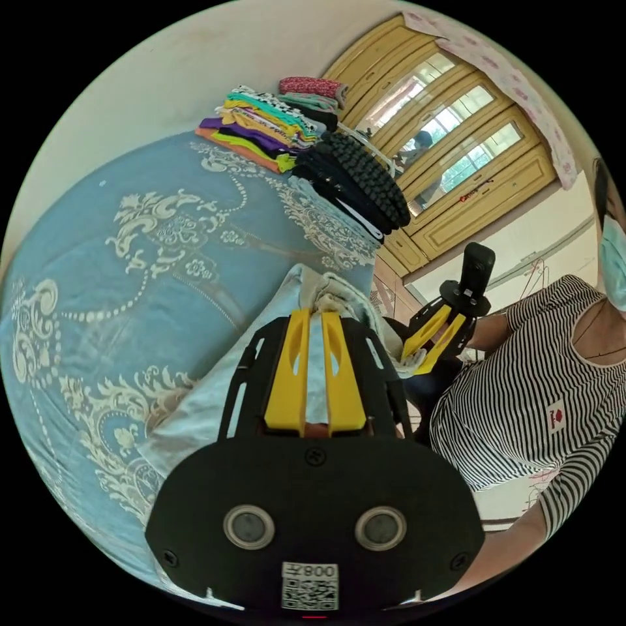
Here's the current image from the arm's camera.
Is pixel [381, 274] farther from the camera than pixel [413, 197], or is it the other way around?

pixel [381, 274]

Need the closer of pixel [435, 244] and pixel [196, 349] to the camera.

pixel [196, 349]

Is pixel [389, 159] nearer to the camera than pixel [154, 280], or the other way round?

pixel [154, 280]

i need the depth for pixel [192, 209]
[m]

0.44 m

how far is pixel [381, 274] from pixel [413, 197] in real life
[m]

1.11 m

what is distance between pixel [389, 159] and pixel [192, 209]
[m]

1.73 m

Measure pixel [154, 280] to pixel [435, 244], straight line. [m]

2.78 m

